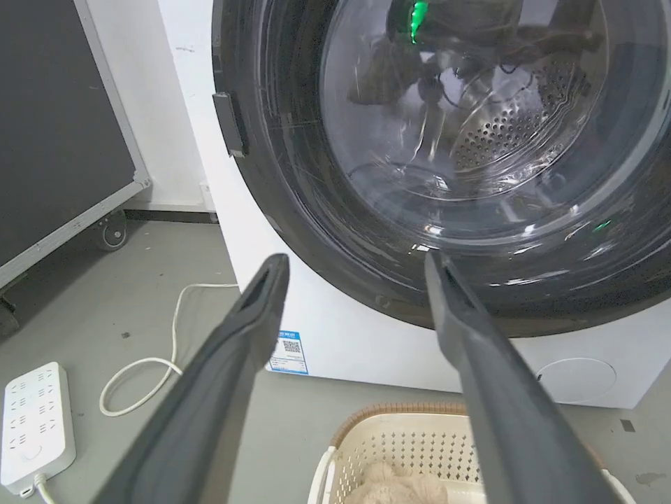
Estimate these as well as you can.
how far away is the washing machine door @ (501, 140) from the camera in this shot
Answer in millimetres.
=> ~347 millimetres
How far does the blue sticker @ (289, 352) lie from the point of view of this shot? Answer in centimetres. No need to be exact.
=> ~57 centimetres
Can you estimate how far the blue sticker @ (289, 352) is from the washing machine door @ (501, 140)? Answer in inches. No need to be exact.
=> ~17 inches
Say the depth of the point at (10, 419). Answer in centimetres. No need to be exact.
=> ~60 centimetres
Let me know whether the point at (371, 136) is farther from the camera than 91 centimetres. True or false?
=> false
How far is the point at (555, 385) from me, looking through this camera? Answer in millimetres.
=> ~480 millimetres
